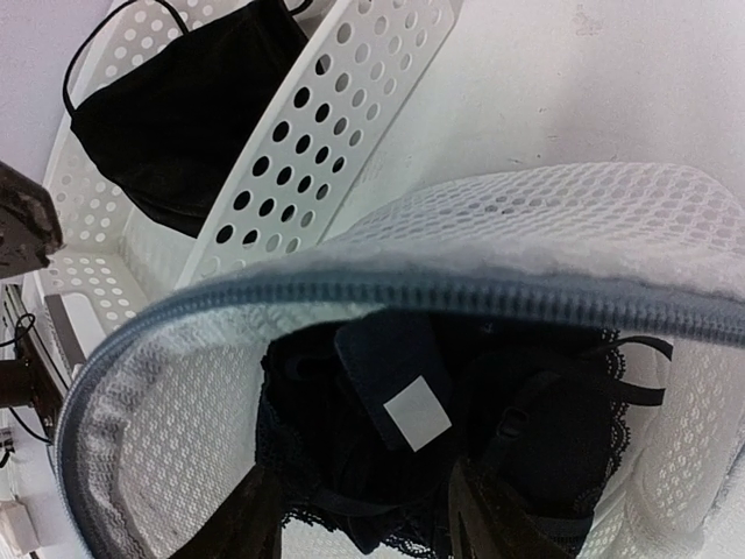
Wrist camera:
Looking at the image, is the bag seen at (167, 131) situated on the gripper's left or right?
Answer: Left
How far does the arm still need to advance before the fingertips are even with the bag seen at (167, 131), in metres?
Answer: ~0.146 metres
